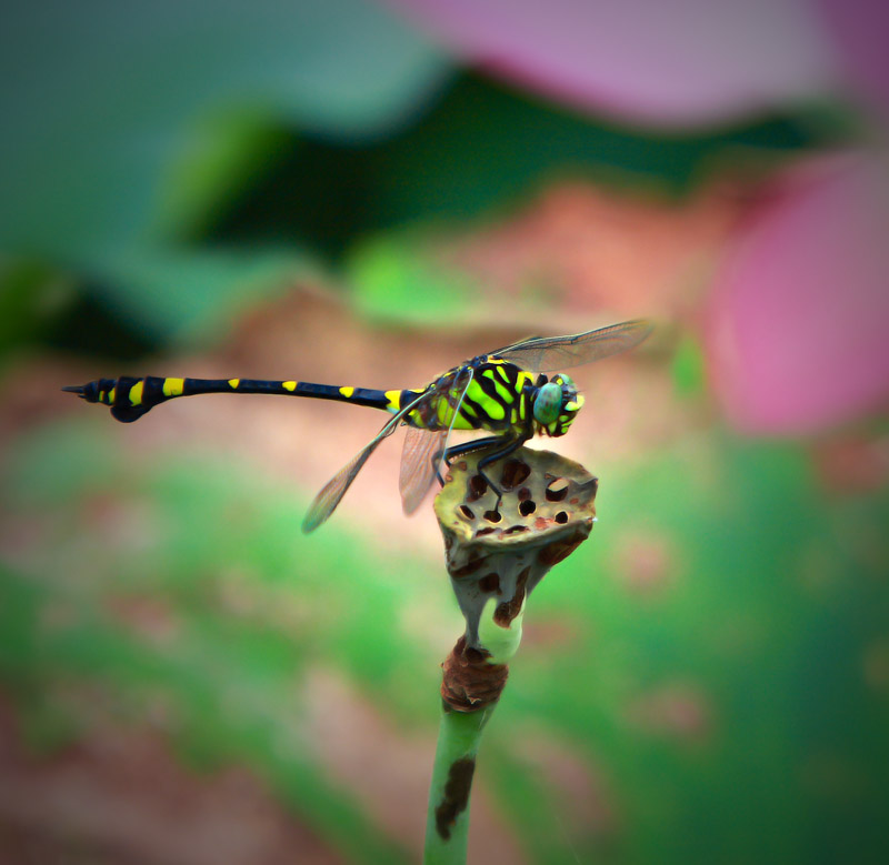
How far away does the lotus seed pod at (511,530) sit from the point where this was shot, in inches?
It's 5.8in away.
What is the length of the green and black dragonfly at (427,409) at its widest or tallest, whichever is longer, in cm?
Roughly 8.8cm.
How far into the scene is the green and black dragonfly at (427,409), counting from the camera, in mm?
Depth: 184mm.
